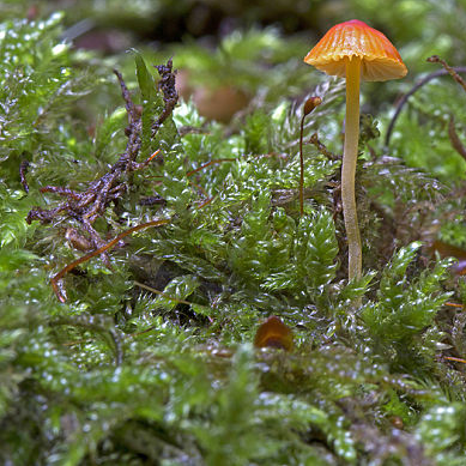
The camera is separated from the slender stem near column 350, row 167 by 123mm.
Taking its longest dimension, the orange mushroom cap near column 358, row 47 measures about 13mm.
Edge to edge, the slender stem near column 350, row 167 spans 2mm.
